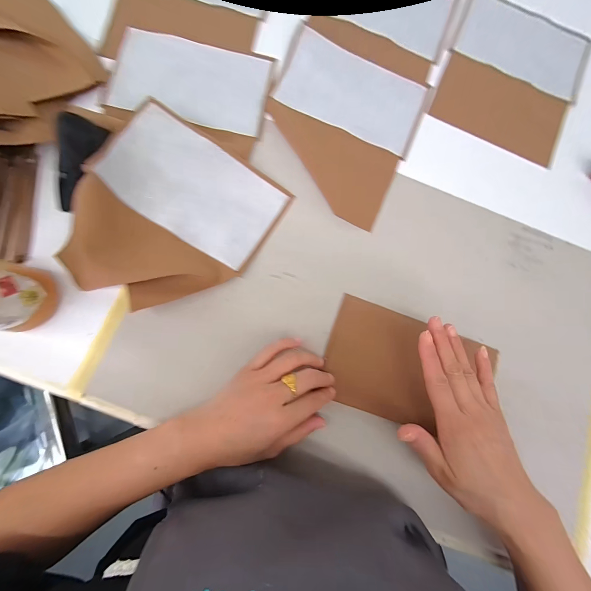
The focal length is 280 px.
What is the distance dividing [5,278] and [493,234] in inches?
20.00

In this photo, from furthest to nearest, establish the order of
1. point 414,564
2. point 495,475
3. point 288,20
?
point 288,20, point 495,475, point 414,564

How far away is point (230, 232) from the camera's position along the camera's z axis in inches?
12.33

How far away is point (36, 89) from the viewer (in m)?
0.299

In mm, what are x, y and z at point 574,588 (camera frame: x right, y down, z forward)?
(217, 227, 214)

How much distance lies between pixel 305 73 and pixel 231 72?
0.093 metres

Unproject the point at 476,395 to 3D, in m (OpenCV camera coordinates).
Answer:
(0.169, 0.093, 0.257)

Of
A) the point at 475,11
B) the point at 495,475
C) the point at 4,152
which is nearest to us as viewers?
the point at 495,475

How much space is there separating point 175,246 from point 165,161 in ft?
0.300

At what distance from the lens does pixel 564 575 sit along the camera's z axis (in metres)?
0.216

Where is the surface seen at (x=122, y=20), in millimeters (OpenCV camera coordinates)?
(-214, -340, 340)

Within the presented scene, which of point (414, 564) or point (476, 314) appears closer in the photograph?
point (414, 564)

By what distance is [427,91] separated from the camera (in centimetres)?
36.4

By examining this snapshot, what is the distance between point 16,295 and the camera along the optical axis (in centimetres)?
23.9

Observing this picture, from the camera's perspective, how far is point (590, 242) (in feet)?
1.189

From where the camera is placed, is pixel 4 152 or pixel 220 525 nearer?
pixel 220 525

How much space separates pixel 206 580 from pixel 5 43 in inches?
21.13

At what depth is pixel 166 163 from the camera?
0.298 meters

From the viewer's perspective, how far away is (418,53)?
38.2 centimetres

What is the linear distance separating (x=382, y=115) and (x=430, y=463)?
0.389 meters

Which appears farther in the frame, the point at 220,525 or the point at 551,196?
the point at 551,196

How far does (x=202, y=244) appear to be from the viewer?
1.006 feet
